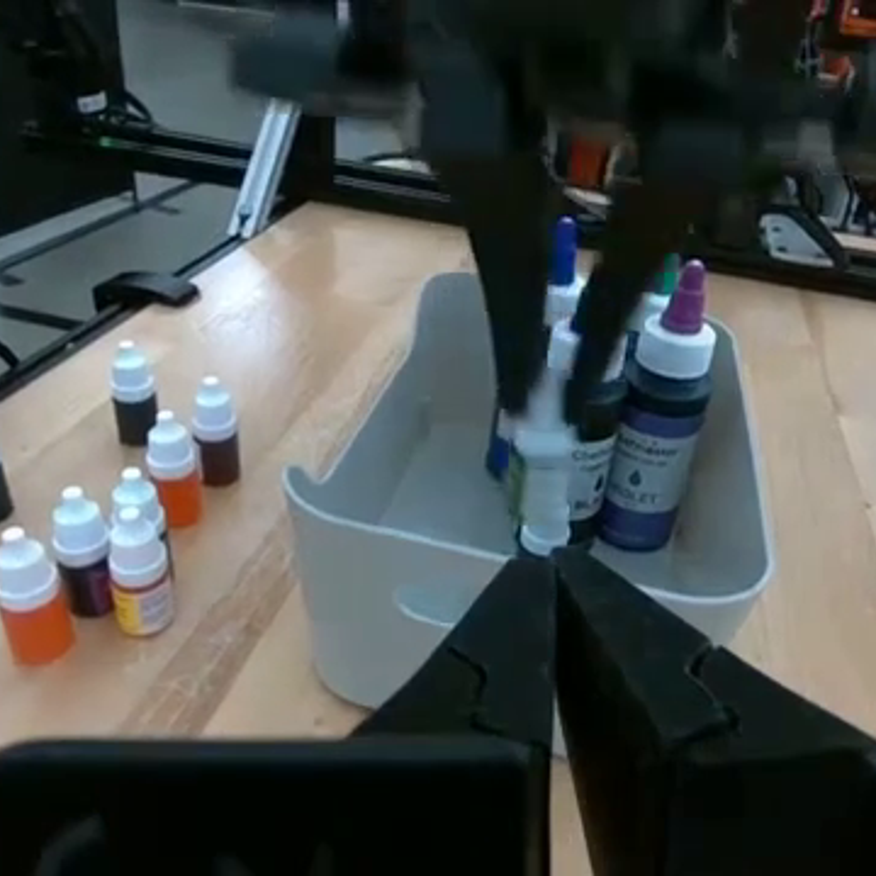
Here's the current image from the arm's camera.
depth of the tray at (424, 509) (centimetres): 34.1
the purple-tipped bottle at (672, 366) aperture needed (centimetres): 2.9
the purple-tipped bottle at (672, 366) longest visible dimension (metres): 0.119
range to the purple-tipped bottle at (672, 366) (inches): 11.2
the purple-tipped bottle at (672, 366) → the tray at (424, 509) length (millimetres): 123
